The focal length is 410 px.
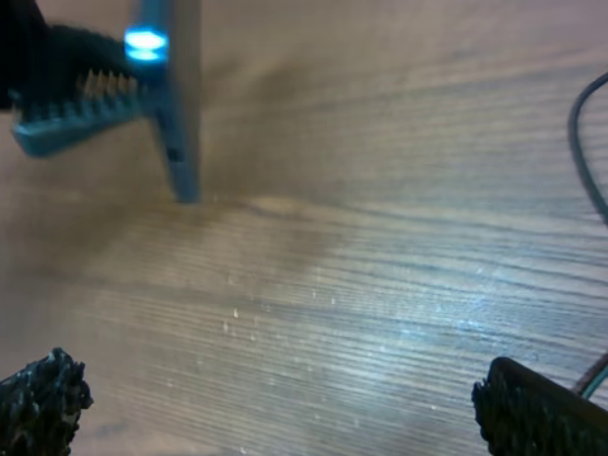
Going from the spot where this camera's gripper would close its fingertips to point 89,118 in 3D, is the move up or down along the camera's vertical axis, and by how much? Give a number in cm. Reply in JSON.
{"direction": "up", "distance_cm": 8.1}

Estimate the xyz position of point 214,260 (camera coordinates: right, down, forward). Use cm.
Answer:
(-6.3, 2.3, 28.6)

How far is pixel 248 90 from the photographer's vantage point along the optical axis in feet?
1.092

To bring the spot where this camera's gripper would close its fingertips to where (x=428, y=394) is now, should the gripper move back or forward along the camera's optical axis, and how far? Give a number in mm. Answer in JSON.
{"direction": "forward", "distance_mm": 131}

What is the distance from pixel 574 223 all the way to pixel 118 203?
1.038ft

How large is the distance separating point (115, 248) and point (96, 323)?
57 millimetres

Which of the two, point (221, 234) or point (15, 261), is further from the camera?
point (15, 261)

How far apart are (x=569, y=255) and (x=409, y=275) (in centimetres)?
8.7

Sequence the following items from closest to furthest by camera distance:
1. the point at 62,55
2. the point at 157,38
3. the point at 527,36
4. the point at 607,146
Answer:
the point at 157,38
the point at 62,55
the point at 607,146
the point at 527,36

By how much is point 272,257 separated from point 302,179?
0.060 meters

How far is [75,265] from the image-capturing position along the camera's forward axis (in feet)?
1.030

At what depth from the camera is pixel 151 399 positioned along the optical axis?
0.262 meters

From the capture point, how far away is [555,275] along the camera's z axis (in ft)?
0.761

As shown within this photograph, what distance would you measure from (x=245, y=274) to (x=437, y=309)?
0.123 meters

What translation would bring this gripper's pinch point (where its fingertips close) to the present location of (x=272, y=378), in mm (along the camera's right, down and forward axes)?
(-15, 56, 154)

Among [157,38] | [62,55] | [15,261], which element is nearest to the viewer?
[157,38]

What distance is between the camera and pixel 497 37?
294 mm

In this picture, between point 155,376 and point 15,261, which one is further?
point 15,261

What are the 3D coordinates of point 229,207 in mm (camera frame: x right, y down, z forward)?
(-54, -15, 298)

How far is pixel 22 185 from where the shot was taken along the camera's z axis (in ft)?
1.178

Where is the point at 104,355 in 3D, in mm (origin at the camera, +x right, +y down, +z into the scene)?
(-140, 89, 281)

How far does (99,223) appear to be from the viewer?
0.322 meters

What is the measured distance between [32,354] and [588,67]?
43.3cm

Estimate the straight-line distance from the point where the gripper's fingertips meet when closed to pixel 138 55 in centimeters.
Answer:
8.5

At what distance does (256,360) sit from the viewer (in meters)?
0.255

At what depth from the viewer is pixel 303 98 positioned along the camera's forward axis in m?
0.317

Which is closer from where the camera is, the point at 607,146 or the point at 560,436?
the point at 560,436
